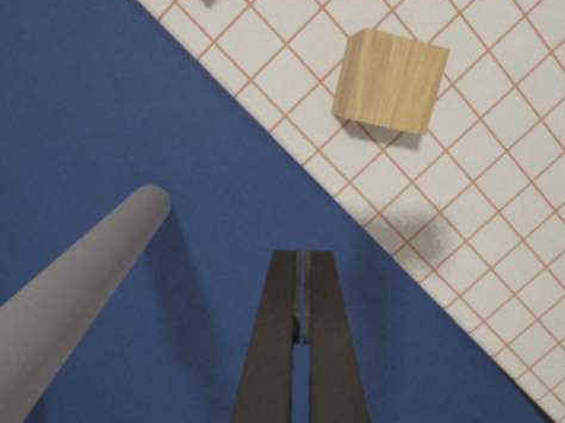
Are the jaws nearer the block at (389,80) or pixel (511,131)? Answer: the block at (389,80)
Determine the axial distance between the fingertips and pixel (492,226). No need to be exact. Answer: around 9 cm
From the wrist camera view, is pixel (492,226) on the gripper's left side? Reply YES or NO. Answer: NO
